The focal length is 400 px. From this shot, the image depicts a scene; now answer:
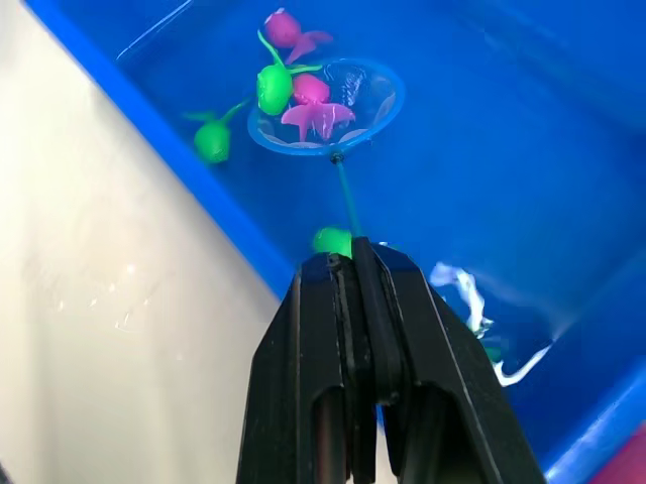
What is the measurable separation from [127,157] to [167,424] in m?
0.150

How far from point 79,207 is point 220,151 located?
100 mm

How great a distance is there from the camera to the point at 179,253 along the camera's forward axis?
0.212 meters

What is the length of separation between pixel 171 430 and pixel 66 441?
2.18 inches

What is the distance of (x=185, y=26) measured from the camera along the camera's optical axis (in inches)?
9.14

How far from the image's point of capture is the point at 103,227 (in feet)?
0.740

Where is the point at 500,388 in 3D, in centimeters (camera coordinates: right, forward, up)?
(2.6, 5.7, -2.2)

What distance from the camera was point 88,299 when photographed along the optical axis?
0.213 meters

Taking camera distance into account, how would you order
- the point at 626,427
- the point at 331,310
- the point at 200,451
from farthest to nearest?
the point at 200,451
the point at 626,427
the point at 331,310

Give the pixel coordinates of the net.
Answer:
[328,106]

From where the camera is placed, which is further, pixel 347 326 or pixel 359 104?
pixel 359 104

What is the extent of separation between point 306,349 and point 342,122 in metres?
0.142

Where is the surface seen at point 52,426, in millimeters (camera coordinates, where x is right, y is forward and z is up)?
(-135, 195, -94)

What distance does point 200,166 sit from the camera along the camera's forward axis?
0.467ft

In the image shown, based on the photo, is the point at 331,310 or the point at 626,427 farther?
the point at 626,427

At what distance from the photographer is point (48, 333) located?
0.693 ft

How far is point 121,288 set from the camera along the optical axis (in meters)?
0.212

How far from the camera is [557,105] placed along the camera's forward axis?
188mm
